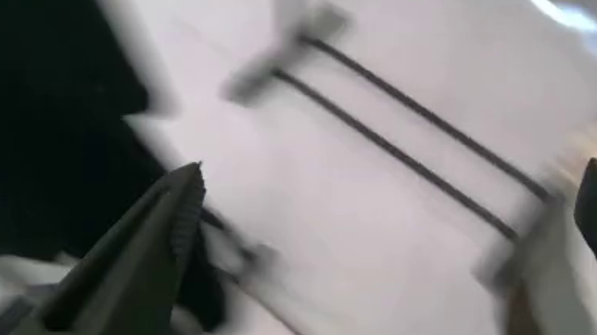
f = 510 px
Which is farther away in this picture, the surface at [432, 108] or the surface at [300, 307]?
surface at [432, 108]
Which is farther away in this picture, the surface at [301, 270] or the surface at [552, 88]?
surface at [552, 88]
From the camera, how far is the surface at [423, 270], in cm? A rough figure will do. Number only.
104
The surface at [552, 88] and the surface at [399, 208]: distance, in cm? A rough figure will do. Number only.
58
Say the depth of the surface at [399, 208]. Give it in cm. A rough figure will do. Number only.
111
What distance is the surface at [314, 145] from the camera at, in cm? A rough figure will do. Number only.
119
